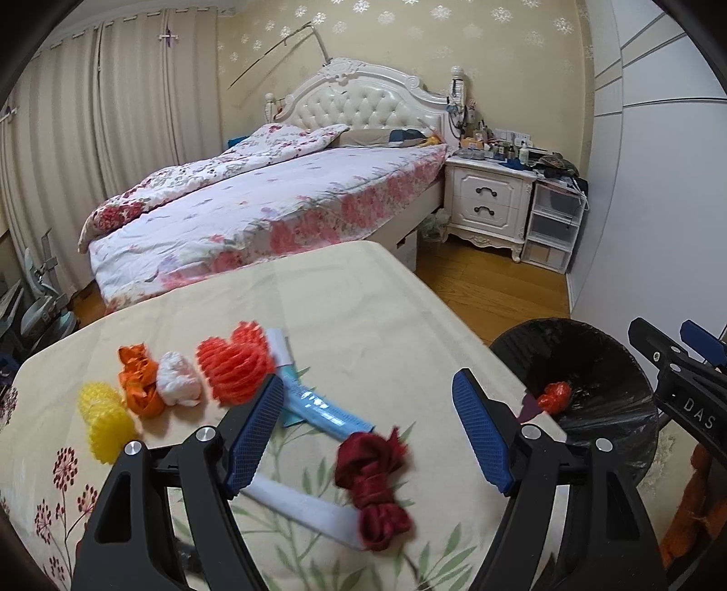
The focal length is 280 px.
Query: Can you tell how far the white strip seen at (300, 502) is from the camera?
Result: Looks like 12.6 centimeters.
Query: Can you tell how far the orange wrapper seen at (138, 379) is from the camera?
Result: Looks like 16.3 centimeters.
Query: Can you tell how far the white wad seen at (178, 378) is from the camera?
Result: Looks like 17.2 centimeters.
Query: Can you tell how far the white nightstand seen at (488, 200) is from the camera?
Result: Looks like 141.5 centimeters.
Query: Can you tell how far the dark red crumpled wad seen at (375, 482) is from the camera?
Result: Looks like 12.9 centimeters.
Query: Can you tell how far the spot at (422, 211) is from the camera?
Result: Looks like 137.0 centimeters.
